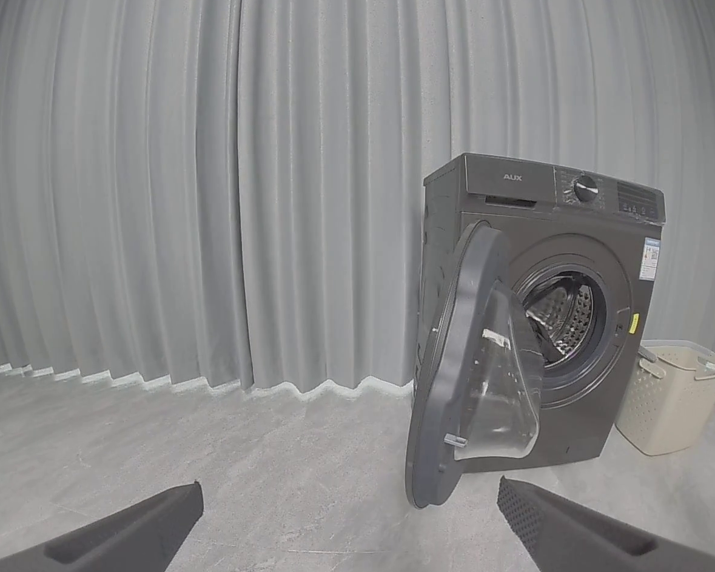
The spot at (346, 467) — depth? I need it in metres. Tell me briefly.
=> Maybe 0.840 metres.
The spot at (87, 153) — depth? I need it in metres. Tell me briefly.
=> Maybe 1.044 metres.
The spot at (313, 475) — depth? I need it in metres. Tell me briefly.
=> Maybe 0.802 metres.
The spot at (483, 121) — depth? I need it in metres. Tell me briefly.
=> Maybe 1.113 metres.
